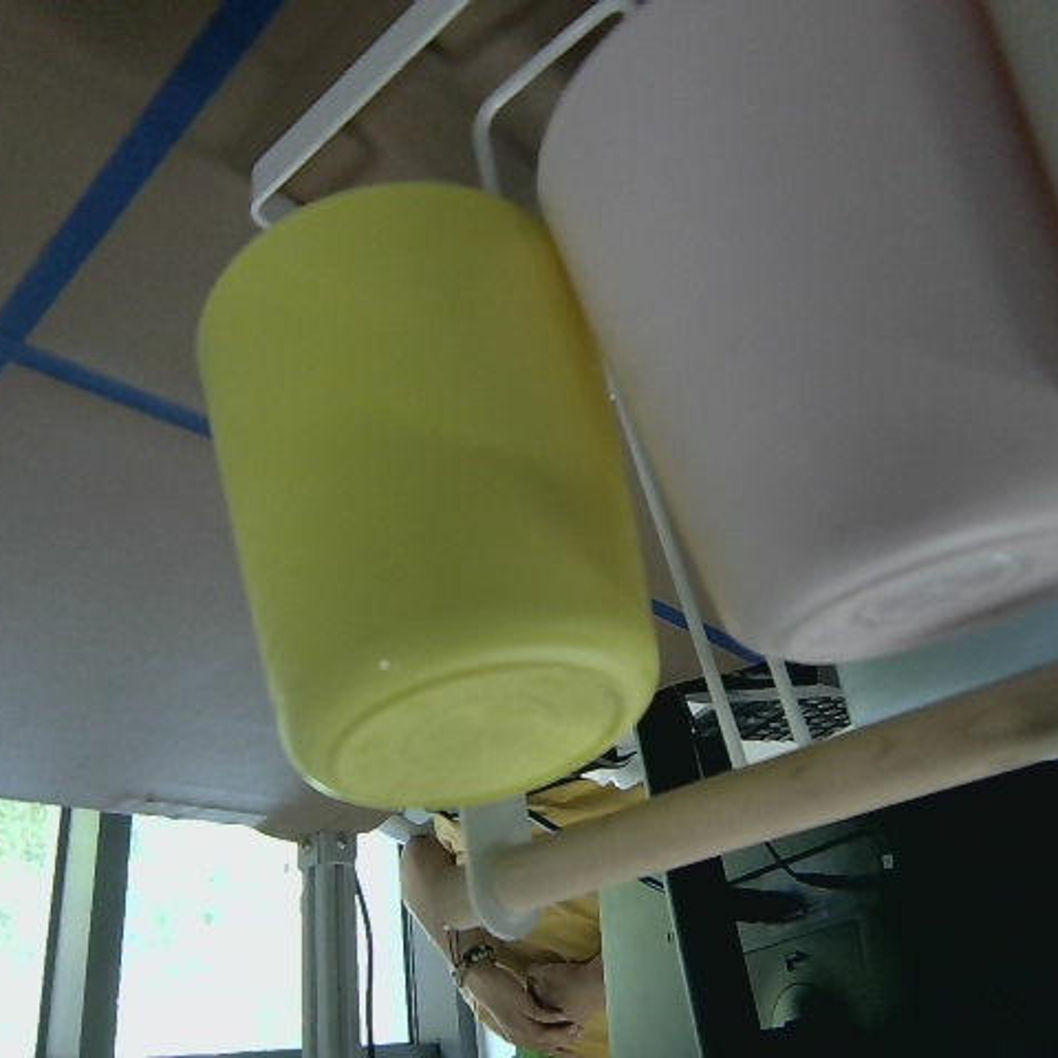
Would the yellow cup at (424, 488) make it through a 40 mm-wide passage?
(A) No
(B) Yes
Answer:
(A) No
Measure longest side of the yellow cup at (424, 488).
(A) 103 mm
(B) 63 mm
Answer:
(A) 103 mm
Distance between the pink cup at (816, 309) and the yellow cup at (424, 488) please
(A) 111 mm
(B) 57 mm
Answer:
(B) 57 mm
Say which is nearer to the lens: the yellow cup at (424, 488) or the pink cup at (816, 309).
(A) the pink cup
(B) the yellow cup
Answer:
(A) the pink cup
